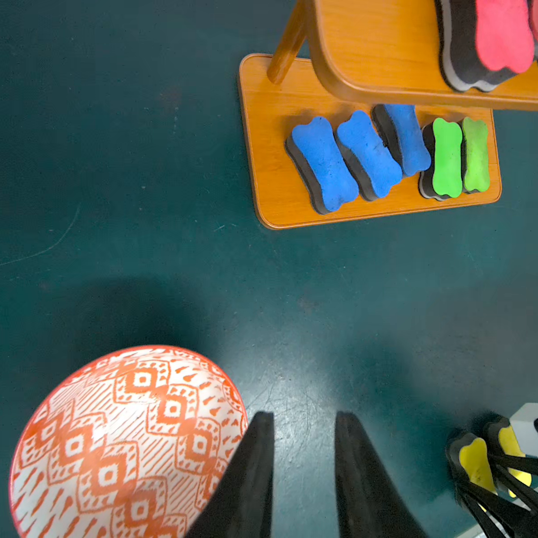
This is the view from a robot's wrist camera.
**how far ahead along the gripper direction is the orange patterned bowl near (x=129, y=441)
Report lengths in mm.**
About 65 mm

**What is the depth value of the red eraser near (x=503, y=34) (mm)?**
About 130 mm

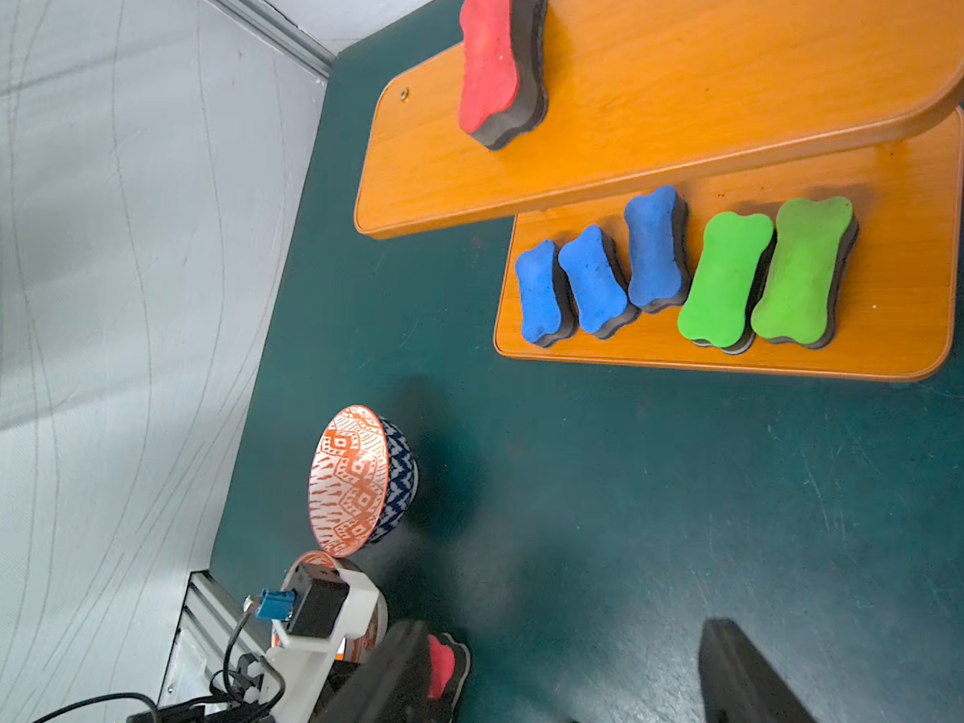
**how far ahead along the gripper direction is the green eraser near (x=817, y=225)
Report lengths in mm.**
About 197 mm

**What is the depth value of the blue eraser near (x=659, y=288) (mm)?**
About 298 mm

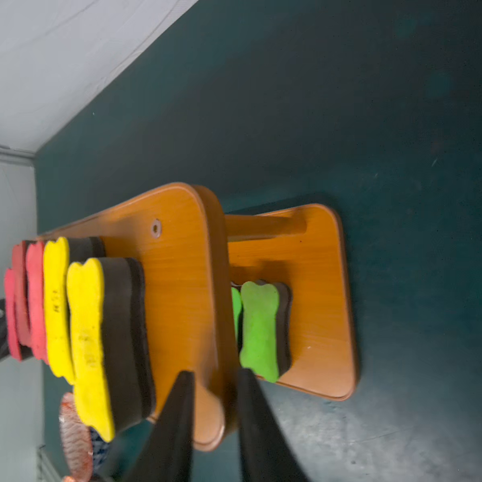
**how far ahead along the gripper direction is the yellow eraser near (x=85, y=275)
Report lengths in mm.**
About 37 mm

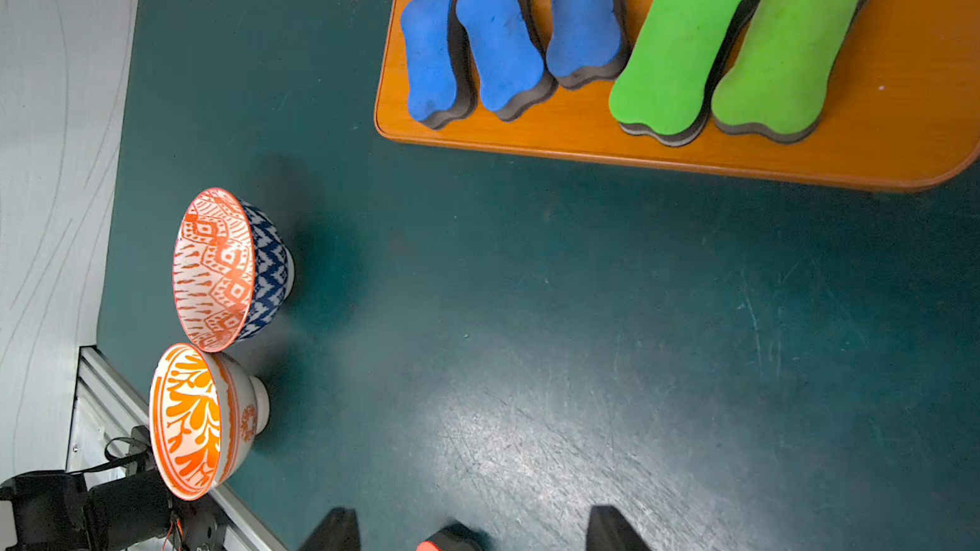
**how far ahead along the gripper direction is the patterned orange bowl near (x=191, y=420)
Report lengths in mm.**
About 225 mm

